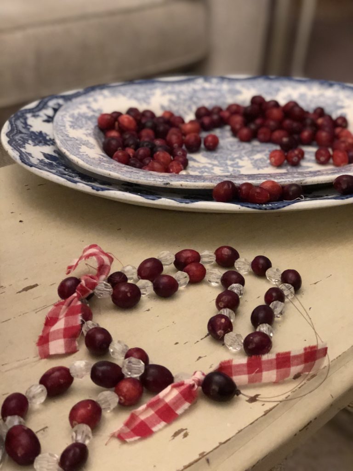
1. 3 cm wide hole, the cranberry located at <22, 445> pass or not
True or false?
True
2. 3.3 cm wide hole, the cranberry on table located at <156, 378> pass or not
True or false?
True
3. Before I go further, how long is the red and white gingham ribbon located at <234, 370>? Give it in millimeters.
114 mm
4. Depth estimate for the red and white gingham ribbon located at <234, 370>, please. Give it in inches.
16.5 in
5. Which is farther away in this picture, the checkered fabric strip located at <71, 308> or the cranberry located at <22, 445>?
The checkered fabric strip
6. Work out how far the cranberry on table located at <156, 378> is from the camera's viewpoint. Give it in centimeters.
41.0 cm
